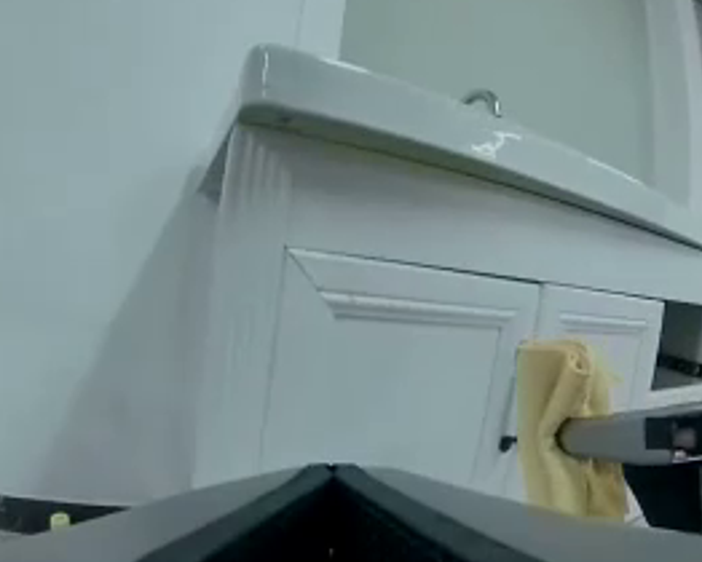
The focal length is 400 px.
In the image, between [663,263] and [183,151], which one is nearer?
[663,263]

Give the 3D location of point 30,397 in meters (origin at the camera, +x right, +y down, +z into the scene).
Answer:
(-0.605, 0.230, 0.629)

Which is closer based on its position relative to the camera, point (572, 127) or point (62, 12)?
point (62, 12)

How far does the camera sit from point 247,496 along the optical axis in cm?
9.1

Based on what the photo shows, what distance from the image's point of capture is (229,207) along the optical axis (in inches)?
11.38

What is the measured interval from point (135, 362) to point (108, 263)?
0.20 meters

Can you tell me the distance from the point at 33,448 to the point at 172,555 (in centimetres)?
86.7

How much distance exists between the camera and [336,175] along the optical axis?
0.32 meters

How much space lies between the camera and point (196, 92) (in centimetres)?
70.5

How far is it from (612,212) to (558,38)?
1240 mm

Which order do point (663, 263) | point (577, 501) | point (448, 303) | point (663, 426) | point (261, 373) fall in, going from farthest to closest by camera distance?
1. point (663, 263)
2. point (448, 303)
3. point (261, 373)
4. point (577, 501)
5. point (663, 426)

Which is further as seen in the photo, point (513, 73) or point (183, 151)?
point (513, 73)

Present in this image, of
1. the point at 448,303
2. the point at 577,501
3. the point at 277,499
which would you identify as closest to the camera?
the point at 277,499

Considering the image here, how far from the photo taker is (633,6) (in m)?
1.51

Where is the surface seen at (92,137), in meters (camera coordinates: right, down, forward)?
(-0.477, -0.265, 0.640)

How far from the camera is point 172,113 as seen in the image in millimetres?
692

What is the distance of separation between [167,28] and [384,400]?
30.96 inches

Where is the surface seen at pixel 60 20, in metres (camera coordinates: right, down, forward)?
(-0.560, -0.509, 0.587)

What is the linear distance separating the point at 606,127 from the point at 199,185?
1522 mm

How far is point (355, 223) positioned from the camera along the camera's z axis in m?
0.33

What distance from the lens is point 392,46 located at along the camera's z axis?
1.01m

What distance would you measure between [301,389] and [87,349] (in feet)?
1.86

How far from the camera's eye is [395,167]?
0.34m
